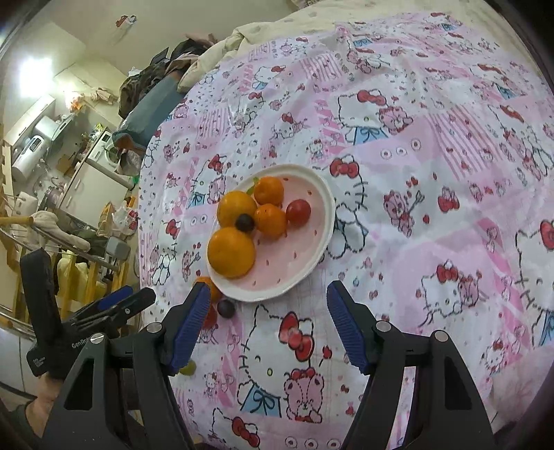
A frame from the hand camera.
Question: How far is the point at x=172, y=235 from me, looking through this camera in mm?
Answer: 383

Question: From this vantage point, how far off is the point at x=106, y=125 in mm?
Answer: 2034

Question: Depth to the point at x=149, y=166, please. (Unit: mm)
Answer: 499

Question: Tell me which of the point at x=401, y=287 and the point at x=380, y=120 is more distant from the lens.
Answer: point at x=380, y=120

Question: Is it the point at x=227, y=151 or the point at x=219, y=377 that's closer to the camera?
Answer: point at x=219, y=377

